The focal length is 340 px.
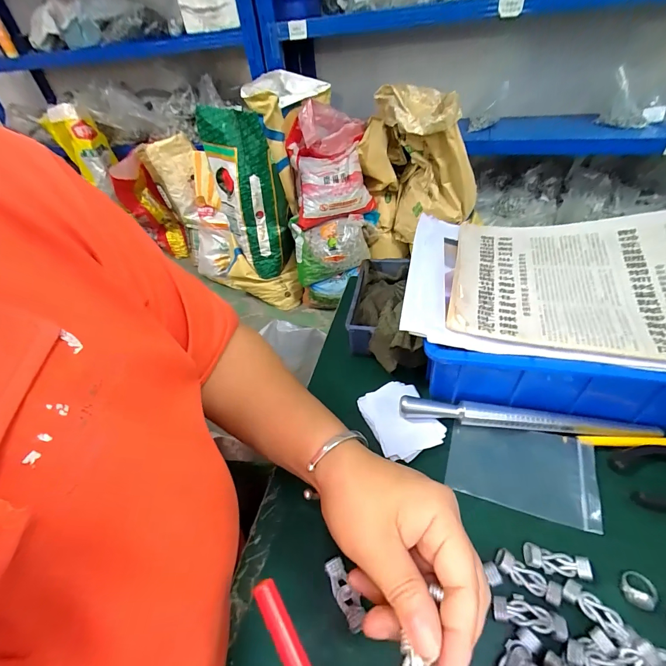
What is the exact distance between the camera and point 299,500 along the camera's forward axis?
0.319 metres

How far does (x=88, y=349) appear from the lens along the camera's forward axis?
15.7 centimetres

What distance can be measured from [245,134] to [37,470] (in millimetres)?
1513

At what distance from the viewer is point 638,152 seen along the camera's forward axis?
129.8 cm

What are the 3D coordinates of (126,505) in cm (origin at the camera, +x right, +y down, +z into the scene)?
(-9.5, 8.0, 16.0)

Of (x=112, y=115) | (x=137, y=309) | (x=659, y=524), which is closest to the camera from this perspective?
(x=137, y=309)

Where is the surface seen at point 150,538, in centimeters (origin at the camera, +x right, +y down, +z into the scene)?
(-8.8, 9.9, 16.6)

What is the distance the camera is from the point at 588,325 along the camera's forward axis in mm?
306

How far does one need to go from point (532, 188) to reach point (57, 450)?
6.021 feet

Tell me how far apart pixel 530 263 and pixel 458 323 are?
12.8 cm

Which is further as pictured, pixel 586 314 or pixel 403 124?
pixel 403 124

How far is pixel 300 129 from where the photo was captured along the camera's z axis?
1517 millimetres

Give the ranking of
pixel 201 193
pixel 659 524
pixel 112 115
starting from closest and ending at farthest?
pixel 659 524
pixel 201 193
pixel 112 115

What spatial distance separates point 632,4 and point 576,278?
127.3 centimetres

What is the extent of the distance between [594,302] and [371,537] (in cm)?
29.9

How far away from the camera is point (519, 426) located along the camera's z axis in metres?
0.332

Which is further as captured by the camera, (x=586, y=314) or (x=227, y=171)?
(x=227, y=171)

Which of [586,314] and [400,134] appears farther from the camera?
[400,134]

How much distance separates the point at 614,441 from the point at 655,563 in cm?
9.8

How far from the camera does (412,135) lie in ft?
3.919

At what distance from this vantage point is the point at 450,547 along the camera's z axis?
17.4 cm

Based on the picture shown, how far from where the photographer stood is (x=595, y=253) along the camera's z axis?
0.362 meters

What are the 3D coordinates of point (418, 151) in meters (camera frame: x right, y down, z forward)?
(0.315, -0.672, 1.278)
